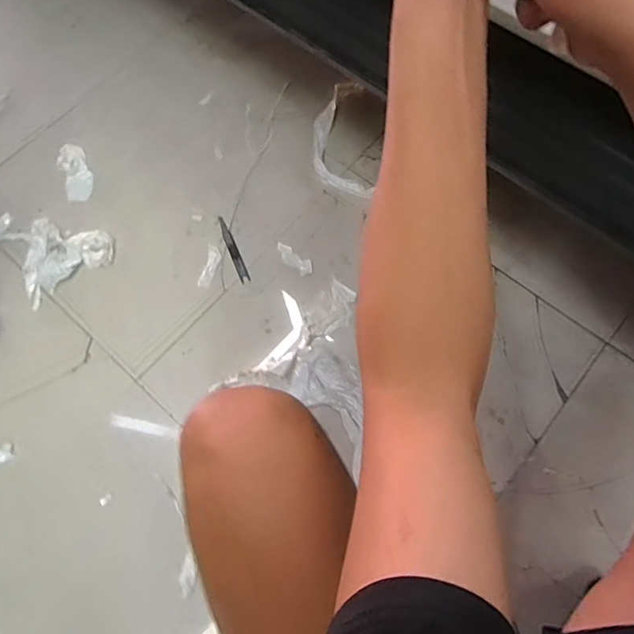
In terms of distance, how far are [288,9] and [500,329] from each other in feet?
2.032

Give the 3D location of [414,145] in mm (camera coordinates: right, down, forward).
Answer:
(57, -102, 283)

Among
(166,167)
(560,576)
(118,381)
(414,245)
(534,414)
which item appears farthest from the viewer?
(166,167)

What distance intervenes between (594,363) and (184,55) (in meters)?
1.098

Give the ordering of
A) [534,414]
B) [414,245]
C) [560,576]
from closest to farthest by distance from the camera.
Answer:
1. [414,245]
2. [560,576]
3. [534,414]

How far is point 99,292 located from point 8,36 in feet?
2.681

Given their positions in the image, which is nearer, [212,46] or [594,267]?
[594,267]

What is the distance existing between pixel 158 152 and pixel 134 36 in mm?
341

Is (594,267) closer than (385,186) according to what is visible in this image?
No

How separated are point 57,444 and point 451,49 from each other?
2.907 ft

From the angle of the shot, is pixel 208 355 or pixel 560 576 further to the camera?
pixel 208 355

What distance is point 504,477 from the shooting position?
0.789 m

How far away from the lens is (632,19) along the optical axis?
0.710 ft

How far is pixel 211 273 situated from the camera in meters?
0.950

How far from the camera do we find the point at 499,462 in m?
0.795

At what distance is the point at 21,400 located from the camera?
2.912 feet

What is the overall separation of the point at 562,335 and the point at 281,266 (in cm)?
53.6

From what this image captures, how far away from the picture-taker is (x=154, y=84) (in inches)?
43.57

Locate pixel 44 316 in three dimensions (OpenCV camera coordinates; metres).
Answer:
(-0.527, -0.002, 0.939)

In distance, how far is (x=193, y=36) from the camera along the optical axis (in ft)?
3.768

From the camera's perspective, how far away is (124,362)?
0.905 meters

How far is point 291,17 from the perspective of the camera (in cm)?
64.1

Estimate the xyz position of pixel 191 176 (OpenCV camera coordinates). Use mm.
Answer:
(-271, -303, 1040)
